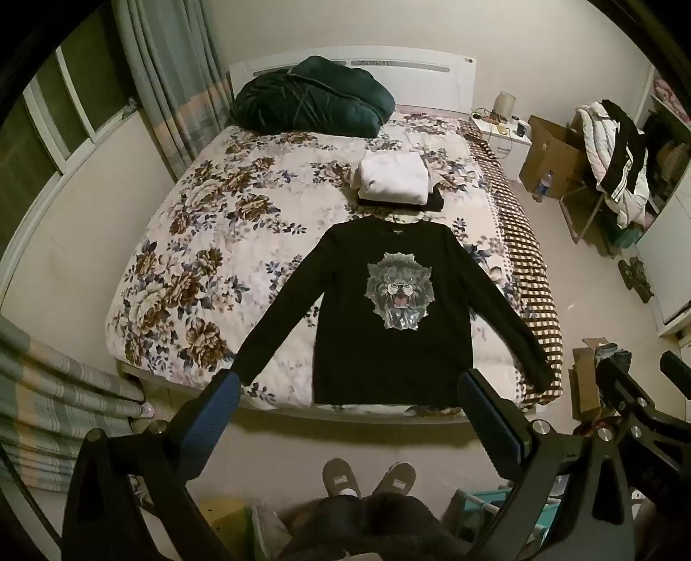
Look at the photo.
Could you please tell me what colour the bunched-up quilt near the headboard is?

The bunched-up quilt is dark green.

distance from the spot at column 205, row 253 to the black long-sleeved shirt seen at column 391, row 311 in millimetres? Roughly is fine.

682 mm.

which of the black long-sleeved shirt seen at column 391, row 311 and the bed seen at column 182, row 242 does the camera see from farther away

The bed.

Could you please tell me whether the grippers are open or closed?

Both grippers' jaws are hard to make out from this view, so I'm afraid I can't say for certain whether they are open or closed.

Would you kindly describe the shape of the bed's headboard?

The headboard is a wide, roughly rectangular panel.

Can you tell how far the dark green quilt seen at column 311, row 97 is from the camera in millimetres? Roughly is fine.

1110 mm.

